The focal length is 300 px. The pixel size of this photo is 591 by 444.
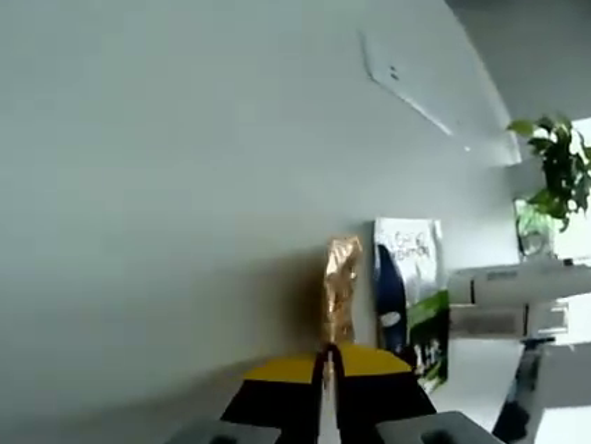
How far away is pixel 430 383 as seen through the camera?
0.20 m

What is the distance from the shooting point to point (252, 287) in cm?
11.5

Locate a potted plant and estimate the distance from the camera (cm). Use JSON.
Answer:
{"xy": [559, 163], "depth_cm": 63.1}

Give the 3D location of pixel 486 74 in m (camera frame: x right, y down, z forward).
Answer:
(0.707, -0.559, 0.842)

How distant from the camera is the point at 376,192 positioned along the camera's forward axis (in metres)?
0.18

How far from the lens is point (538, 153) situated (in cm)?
69.1

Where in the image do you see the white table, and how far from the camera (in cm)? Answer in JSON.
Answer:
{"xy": [130, 156], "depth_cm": 8.8}

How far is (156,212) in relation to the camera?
9.3 cm

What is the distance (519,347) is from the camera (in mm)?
663

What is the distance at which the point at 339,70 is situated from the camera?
174 mm

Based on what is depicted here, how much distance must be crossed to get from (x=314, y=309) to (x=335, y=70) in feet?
0.47

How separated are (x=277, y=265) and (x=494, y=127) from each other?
2.659 ft

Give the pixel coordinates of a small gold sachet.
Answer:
[341, 284]

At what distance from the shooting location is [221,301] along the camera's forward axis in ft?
0.35

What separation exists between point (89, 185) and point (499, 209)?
646 mm

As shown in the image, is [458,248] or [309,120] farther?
[458,248]

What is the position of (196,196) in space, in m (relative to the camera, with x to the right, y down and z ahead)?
(-0.036, -0.009, 0.104)

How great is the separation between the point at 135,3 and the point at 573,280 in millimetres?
306

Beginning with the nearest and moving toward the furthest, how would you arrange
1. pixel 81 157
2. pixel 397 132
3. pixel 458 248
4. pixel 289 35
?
pixel 81 157, pixel 289 35, pixel 397 132, pixel 458 248

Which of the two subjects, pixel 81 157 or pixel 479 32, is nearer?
pixel 81 157
